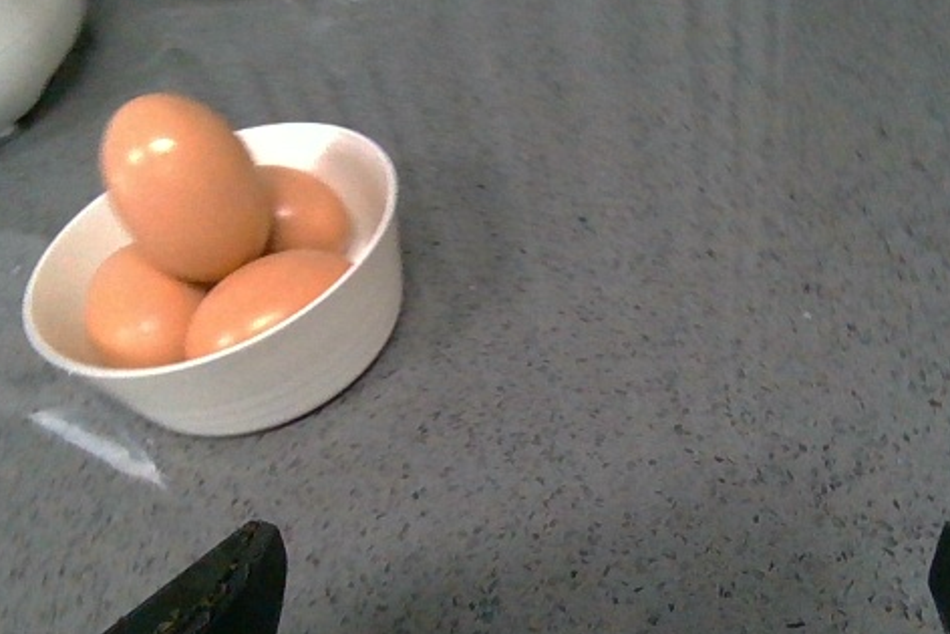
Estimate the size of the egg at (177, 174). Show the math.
Real span ≈ 5.3 cm
Edges: (133, 102), (234, 268)
Apparent span = √((234 − 133)² + (268 − 102)²) = 194 px
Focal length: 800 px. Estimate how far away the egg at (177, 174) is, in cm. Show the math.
Depth = focal length × real span / apparent span = 800 × 5.3 / 194 = 21.9 cm
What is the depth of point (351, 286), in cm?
22.7
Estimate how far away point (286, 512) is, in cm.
23.0
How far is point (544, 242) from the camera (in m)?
0.29
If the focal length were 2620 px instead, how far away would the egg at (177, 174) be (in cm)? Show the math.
Depth = focal length × real span / apparent span = 2620 × 5.3 / 194 = 71.6 cm
